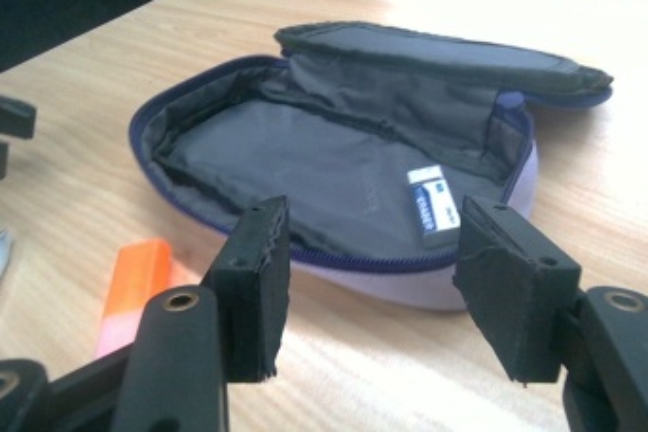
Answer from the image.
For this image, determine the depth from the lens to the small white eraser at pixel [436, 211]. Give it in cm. 19.0 cm.
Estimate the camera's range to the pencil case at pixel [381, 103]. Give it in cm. 26.1 cm.
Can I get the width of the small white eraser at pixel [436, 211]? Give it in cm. 1.7 cm.
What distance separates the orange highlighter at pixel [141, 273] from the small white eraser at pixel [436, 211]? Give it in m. 0.140 m.
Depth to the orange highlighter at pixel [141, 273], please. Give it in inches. 7.5 in.
